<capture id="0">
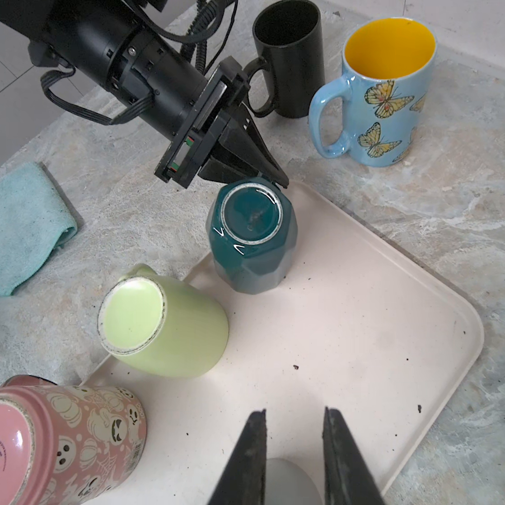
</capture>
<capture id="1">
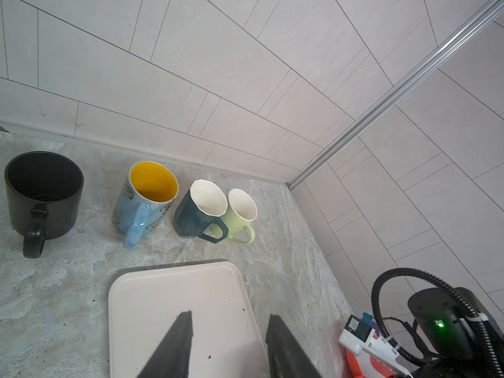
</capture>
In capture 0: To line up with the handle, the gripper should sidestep right.
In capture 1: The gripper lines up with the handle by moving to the left.
